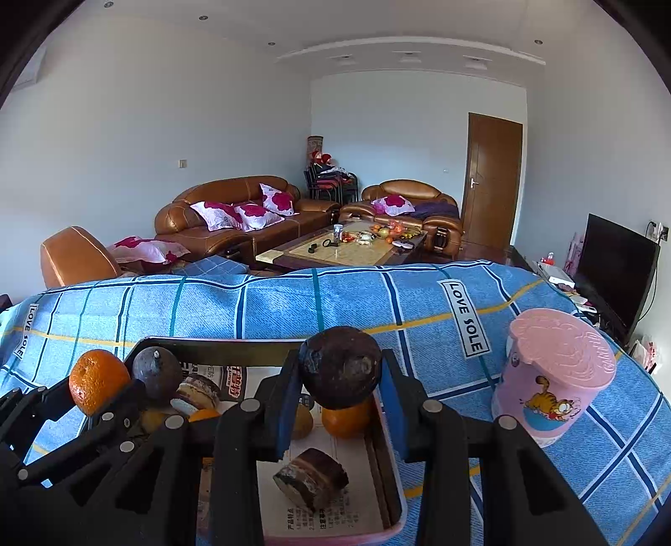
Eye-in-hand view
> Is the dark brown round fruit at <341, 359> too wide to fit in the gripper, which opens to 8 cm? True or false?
False.
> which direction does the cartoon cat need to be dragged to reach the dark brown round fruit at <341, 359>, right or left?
Left.
